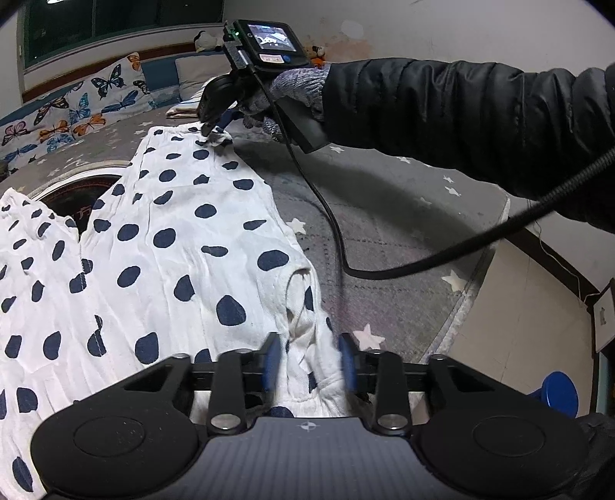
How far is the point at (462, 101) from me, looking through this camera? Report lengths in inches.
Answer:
6.8 in
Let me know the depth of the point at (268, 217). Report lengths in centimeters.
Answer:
24.6 cm
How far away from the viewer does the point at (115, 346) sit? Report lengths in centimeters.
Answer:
13.9 cm
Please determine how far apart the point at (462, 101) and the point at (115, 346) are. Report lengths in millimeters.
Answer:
299 mm
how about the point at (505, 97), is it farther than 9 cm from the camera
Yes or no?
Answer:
Yes
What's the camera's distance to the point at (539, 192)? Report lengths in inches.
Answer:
6.7 in
